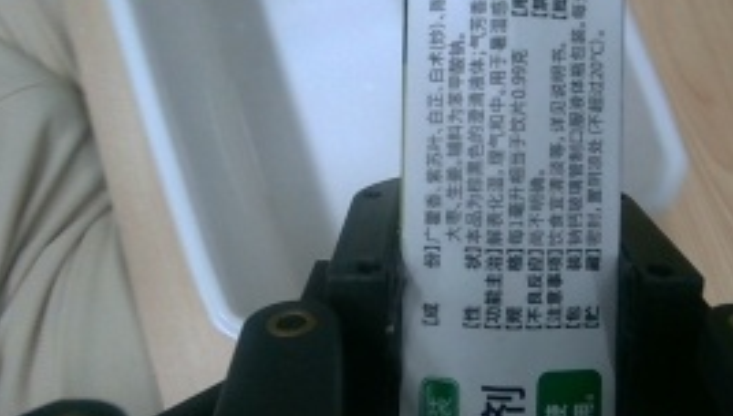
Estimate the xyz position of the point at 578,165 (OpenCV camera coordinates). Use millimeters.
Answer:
(29, -6, 78)

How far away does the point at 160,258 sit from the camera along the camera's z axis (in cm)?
33.5

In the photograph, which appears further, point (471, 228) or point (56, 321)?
point (56, 321)

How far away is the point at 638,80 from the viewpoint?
0.717 feet

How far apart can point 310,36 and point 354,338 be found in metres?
0.30

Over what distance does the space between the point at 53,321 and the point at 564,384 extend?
362 millimetres

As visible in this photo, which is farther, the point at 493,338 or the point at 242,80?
the point at 242,80

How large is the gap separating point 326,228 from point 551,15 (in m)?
0.26

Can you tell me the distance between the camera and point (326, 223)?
334 millimetres

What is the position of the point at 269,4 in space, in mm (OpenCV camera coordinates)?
(-56, -119, 354)

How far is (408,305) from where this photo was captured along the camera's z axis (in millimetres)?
80

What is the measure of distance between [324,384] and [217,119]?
0.23m

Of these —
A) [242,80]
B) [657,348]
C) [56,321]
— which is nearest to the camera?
[657,348]

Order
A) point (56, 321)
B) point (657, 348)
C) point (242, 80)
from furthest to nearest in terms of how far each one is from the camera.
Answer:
point (56, 321) → point (242, 80) → point (657, 348)

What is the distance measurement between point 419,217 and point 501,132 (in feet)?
0.05

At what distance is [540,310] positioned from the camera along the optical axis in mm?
77

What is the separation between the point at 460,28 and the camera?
3.08 inches

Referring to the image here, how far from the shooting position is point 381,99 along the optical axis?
1.131 ft

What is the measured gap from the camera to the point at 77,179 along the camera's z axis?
0.39 metres

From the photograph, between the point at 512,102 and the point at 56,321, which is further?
the point at 56,321

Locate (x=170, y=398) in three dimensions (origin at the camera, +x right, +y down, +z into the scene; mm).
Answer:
(-102, 100, 326)

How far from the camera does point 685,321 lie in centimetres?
7.3
